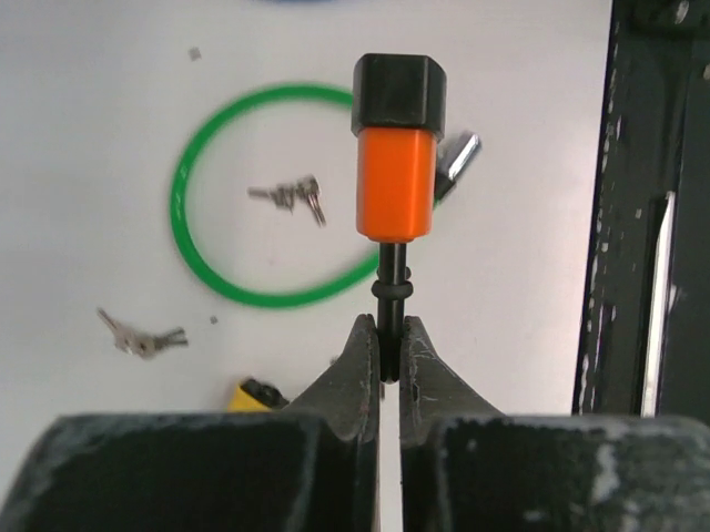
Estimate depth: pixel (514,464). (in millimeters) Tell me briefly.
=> The depth of pixel (514,464) is 31 mm.
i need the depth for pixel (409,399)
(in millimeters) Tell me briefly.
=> The camera depth at pixel (409,399) is 84 mm.
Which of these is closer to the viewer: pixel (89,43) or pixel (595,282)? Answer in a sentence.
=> Out of pixel (89,43) and pixel (595,282), closest to the camera is pixel (595,282).
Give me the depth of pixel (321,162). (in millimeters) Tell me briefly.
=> The camera sees pixel (321,162) at a depth of 410 mm.
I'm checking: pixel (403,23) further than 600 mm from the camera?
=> no
